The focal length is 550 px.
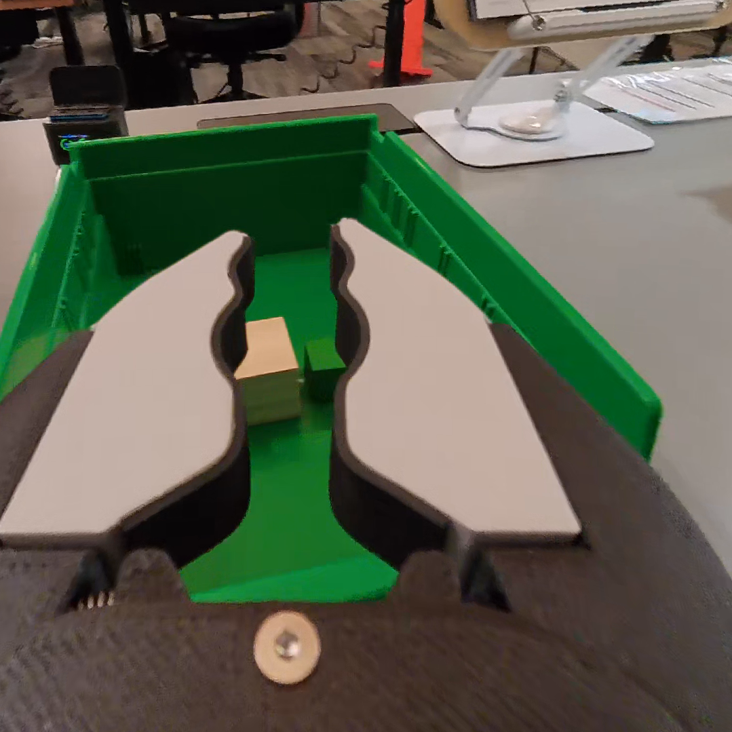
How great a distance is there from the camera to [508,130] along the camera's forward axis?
1.979ft

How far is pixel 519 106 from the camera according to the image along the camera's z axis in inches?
26.66

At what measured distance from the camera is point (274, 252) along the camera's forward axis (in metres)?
0.41

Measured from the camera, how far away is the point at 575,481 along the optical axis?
0.248 ft

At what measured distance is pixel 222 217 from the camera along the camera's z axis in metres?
0.38

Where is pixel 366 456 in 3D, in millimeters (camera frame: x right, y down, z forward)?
(-1, 11, 75)

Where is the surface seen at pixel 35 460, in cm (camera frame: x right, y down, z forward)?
(-4.4, 1.2, 7.0)

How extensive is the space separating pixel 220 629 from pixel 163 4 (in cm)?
198.4

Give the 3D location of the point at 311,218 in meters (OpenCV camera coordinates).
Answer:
(-0.044, -0.115, 0.404)

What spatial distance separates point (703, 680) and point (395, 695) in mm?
30

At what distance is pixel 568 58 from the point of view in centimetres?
260.4

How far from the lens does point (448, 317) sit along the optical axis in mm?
99

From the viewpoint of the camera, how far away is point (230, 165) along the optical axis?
1.174 feet

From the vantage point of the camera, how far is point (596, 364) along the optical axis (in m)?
0.21
